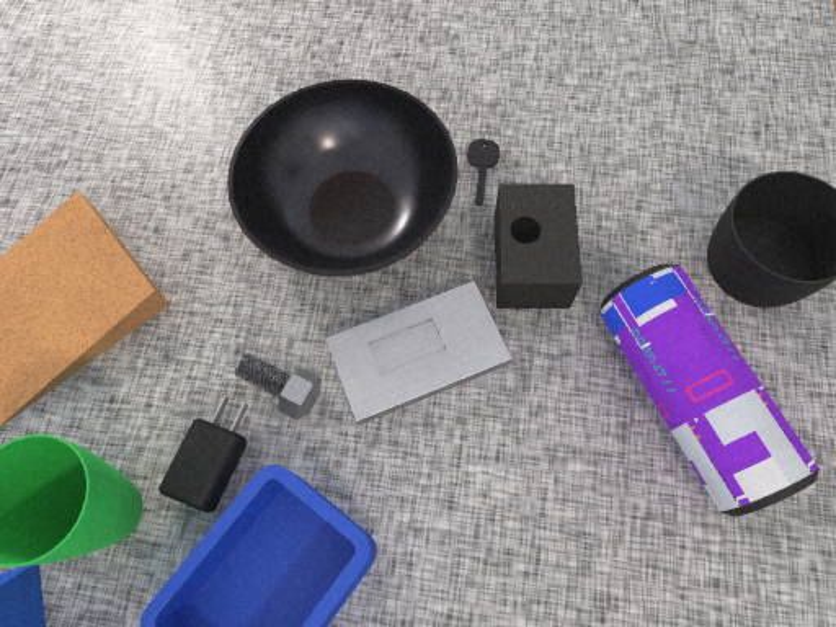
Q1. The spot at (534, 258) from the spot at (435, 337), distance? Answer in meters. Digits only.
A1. 0.077

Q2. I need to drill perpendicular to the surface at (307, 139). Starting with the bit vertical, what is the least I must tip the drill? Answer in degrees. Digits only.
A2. 50

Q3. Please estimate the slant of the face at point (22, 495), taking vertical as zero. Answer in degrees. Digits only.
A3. 7

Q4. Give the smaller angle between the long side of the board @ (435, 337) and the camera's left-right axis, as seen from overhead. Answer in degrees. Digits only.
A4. 22

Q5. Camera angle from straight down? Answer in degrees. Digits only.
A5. 22

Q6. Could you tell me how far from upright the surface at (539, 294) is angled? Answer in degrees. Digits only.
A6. 0

